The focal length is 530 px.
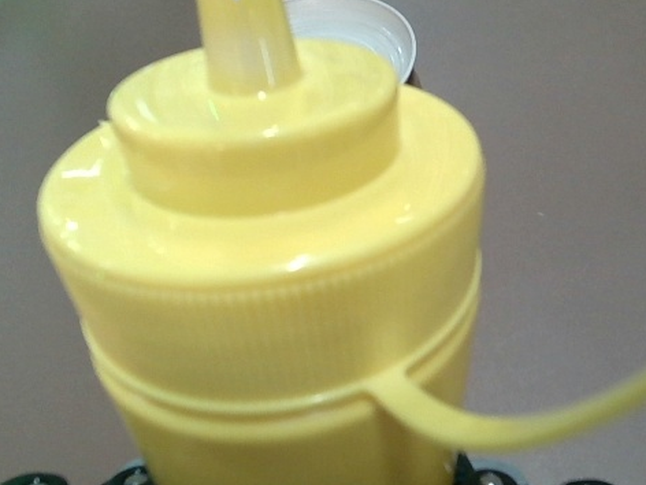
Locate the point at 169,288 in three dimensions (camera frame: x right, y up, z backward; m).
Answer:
(-0.018, -0.005, -0.065)

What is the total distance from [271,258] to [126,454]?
294mm

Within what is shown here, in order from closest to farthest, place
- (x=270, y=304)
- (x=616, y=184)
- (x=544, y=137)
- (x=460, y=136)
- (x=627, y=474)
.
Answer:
(x=270, y=304)
(x=460, y=136)
(x=627, y=474)
(x=616, y=184)
(x=544, y=137)

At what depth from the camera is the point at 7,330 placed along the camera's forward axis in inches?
15.18

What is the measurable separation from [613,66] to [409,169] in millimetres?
413

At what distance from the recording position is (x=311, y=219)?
7.1 centimetres

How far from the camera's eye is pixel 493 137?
387mm

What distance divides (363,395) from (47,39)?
0.667 meters

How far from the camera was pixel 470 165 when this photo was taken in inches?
3.39

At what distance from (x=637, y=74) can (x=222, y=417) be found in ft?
1.440

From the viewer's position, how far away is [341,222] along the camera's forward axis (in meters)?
0.070

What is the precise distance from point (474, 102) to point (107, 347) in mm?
389

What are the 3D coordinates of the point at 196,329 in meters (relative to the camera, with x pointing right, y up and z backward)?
(-0.016, -0.011, -0.068)

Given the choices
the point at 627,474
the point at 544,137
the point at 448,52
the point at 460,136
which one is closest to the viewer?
the point at 460,136

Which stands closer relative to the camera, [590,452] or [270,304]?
[270,304]

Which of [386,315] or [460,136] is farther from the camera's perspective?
[460,136]

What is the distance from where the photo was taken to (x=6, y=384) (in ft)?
1.183

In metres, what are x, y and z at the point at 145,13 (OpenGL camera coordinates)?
(-0.195, 0.255, -0.601)

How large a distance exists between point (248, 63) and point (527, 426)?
0.824 feet

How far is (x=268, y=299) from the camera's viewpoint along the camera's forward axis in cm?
6.6

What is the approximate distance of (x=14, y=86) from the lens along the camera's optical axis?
0.567 meters

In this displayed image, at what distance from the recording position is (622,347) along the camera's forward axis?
11.01 inches

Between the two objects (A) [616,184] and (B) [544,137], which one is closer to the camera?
(A) [616,184]
